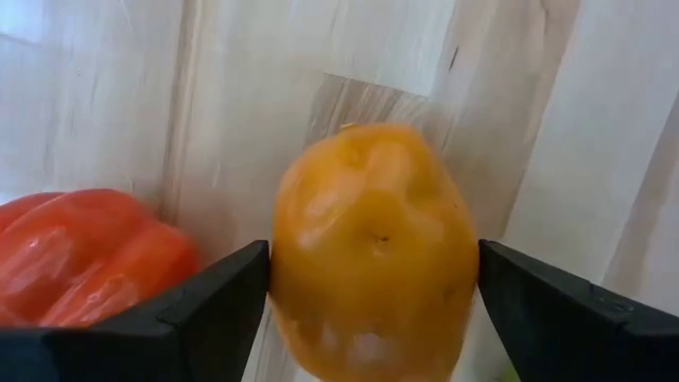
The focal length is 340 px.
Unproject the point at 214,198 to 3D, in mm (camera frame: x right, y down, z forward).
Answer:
(-53, 2, 142)

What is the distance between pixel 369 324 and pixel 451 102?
0.279 ft

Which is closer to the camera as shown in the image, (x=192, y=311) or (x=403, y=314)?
(x=192, y=311)

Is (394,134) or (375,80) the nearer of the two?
(394,134)

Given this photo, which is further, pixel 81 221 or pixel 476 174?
pixel 476 174

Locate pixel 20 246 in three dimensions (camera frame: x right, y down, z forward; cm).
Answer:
(-9.0, 1.5, 9.5)

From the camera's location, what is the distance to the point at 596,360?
0.062 metres

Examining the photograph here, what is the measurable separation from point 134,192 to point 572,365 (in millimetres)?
158

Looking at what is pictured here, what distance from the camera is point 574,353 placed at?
6.7cm

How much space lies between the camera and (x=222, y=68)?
132mm

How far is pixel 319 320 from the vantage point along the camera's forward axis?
9.5 cm

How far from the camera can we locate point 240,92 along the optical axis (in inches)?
5.25

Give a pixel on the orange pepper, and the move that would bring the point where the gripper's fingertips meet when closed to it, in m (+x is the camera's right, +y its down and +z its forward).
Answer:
(371, 255), offset (-0.002, -0.003, -0.018)

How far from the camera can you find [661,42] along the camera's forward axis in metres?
0.119

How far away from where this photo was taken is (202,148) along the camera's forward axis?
5.45 inches

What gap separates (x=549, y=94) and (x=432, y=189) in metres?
0.068

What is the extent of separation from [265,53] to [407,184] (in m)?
0.078

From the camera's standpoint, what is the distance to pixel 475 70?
0.126 metres
